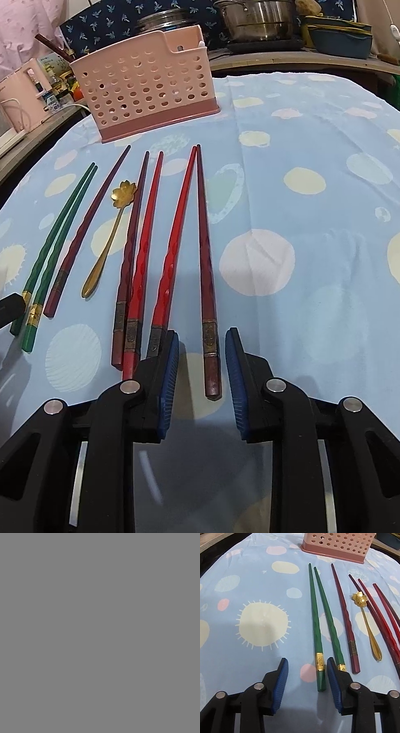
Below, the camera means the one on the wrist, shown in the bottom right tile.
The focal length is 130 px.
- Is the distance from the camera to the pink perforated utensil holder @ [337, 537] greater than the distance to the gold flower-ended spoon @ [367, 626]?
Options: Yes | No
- Yes
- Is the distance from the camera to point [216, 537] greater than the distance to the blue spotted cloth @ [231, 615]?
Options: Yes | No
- Yes
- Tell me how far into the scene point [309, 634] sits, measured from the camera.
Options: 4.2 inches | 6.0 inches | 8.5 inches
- 6.0 inches
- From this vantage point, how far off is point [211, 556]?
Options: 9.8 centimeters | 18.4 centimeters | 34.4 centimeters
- 34.4 centimeters
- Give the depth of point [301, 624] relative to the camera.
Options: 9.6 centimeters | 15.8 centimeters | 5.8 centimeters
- 15.8 centimeters
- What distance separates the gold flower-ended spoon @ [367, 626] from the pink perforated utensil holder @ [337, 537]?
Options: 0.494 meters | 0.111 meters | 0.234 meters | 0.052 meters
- 0.234 meters
